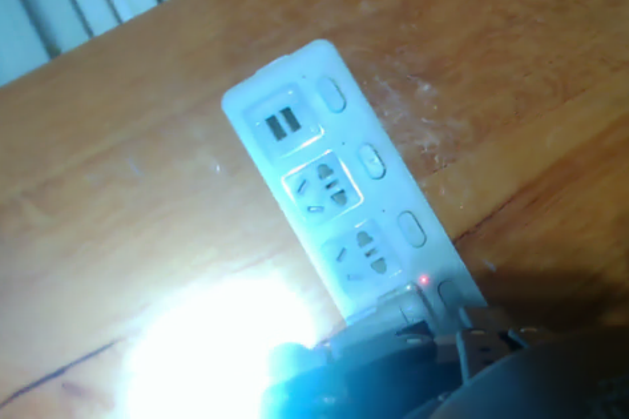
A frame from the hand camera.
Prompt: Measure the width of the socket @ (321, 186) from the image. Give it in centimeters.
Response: 3.3 cm

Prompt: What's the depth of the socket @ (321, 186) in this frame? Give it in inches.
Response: 12.6 in

